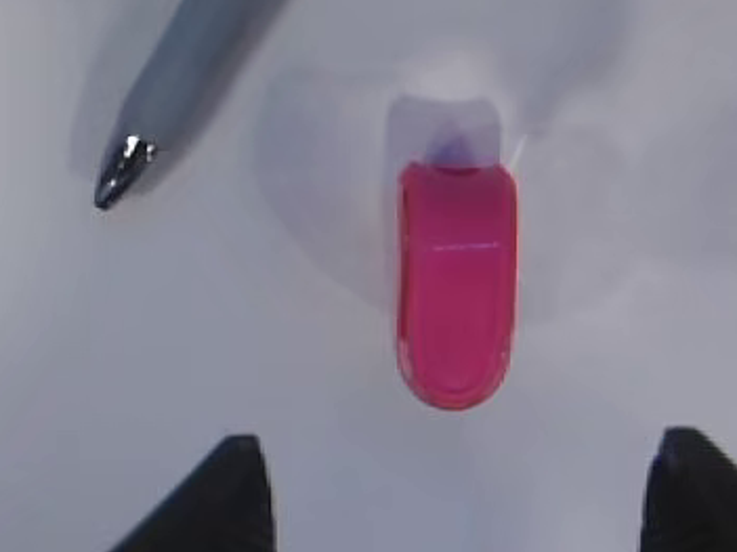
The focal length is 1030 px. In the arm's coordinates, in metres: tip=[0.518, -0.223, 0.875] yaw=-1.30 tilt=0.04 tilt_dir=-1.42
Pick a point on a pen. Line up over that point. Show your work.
Pen: pixel (208, 34)
Going straight down, the gripper lands at: (435, 276)
Offset right in the image ≈ -0.037 m
Offset up in the image ≈ 0.033 m
Image right, in the arm's axes = (cos(yaw), sin(yaw)) = (cos(-1.30), sin(-1.30)) = (0.267, -0.964)
Image up, in the arm's axes = (-sin(yaw), cos(yaw)) = (0.964, 0.267)
Move = offset right × image right + offset up × image up = -0.037 × (0.267, -0.964) + 0.033 × (0.964, 0.267) = (0.022, 0.044) m
Target = tip + move = (0.518, -0.223) + (0.022, 0.044) = (0.540, -0.179) m
Length of the move = √(0.022² + 0.044²) = 0.049 m
Lined up to begin with (within 0.02 m)? 0.049 ≥ 0.02, so no
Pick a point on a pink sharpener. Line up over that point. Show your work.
Pink sharpener: pixel (454, 280)
Going straight down, the gripper lands at: (435, 276)
Offset right in the image ≈ 0.003 m
Offset up in the image ≈ -0.001 m
Image right, in the arm's axes = (cos(yaw), sin(yaw)) = (cos(-1.30), sin(-1.30)) = (0.267, -0.964)
Image up, in the arm's axes = (-sin(yaw), cos(yaw)) = (0.964, 0.267)
Move = offset right × image right + offset up × image up = 0.003 × (0.267, -0.964) + (-0.001) × (0.964, 0.267) = (0.000, -0.003) m
Target = tip + move = (0.518, -0.223) + (0.000, -0.003) = (0.518, -0.226) m
Length of the move = √(0.000² + (-0.003)²) = 0.003 m
Lined up to begin with (within 0.02 m)? 0.003 < 0.02, so yes
